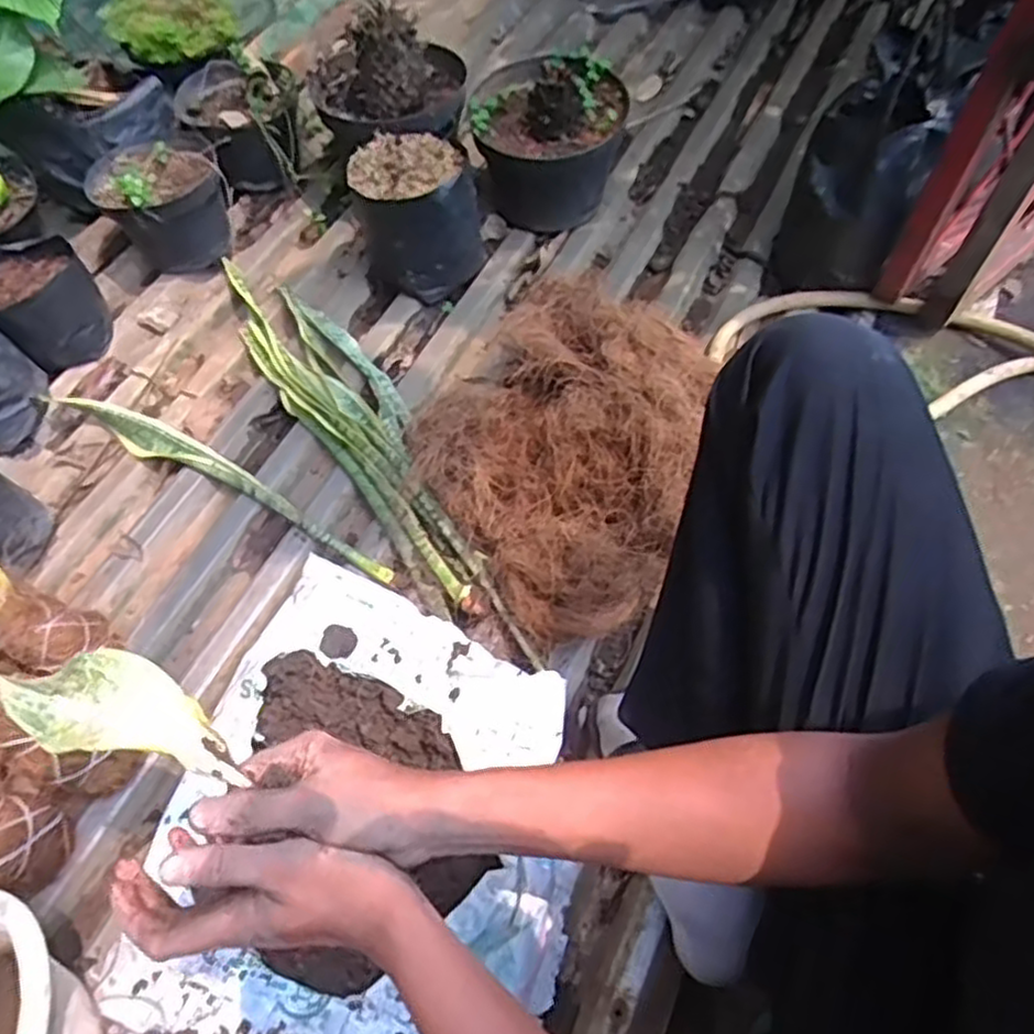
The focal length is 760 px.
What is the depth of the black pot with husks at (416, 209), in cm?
103.7
